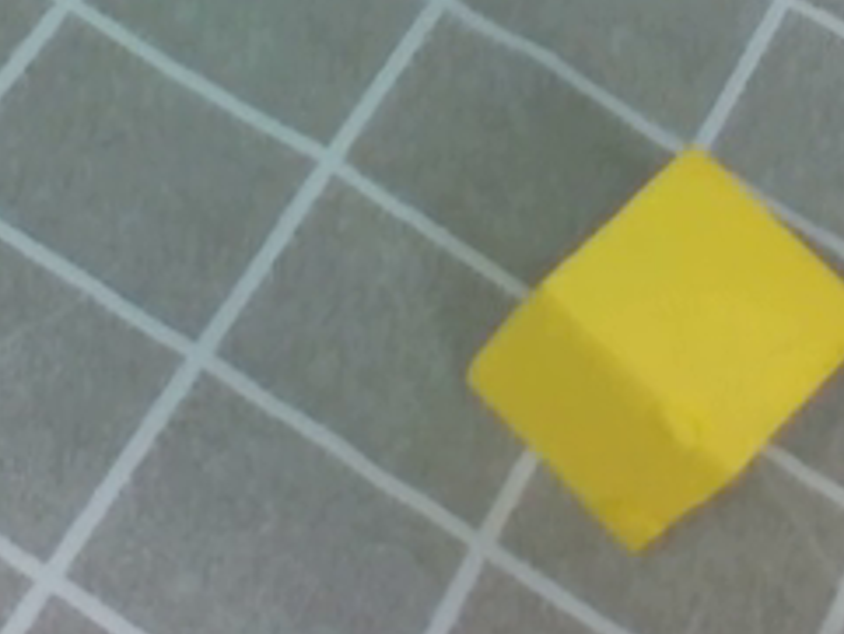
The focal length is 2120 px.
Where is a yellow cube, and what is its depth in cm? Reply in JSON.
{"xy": [663, 345], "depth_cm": 28.0}
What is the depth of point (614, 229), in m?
0.287
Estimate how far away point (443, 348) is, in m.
0.312
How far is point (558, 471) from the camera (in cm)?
30.5
